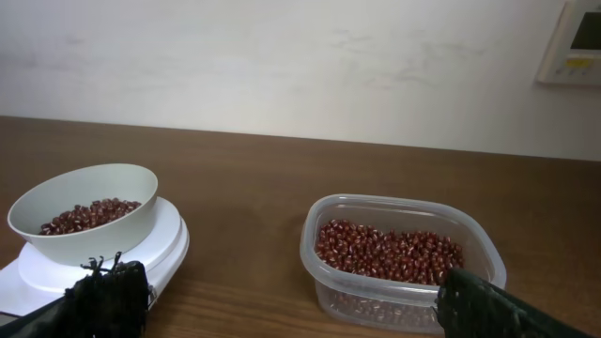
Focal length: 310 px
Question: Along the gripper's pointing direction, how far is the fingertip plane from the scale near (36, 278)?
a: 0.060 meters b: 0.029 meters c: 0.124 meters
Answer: c

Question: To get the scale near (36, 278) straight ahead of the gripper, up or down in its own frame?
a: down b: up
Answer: a

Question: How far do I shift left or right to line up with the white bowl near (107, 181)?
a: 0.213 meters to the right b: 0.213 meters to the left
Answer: b

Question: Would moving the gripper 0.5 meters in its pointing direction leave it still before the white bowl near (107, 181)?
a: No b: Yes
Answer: a

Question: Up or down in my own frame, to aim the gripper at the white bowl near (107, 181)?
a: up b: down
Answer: b

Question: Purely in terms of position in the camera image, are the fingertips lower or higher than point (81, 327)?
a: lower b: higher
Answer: b

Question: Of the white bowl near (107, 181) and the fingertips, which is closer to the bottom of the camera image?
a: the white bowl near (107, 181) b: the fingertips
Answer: b

